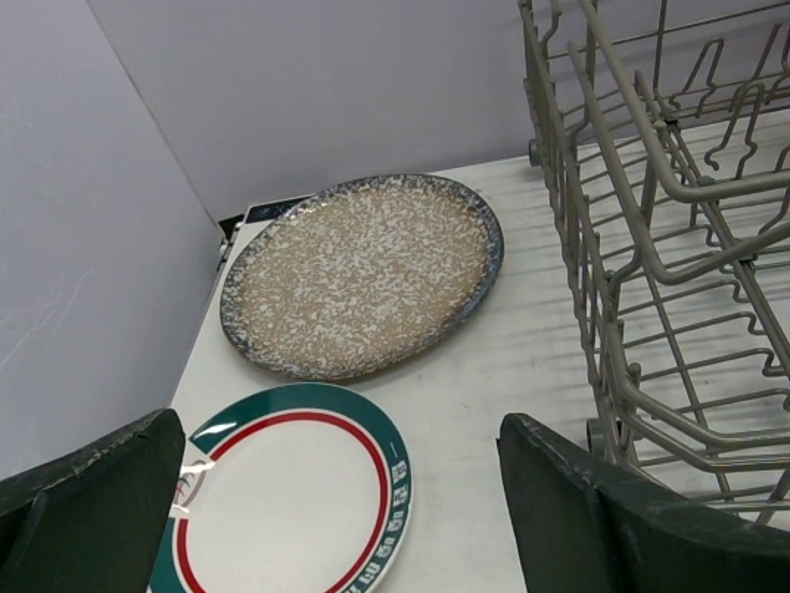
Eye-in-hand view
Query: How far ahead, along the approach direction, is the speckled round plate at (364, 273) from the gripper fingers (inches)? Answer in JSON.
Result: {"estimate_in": 13.0}
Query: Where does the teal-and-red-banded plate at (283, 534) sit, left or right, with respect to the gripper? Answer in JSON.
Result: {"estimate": "left"}
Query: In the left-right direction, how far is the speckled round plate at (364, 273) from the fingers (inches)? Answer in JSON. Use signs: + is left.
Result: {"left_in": -0.3}
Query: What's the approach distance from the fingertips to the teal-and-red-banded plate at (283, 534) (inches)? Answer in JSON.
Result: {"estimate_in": 3.0}
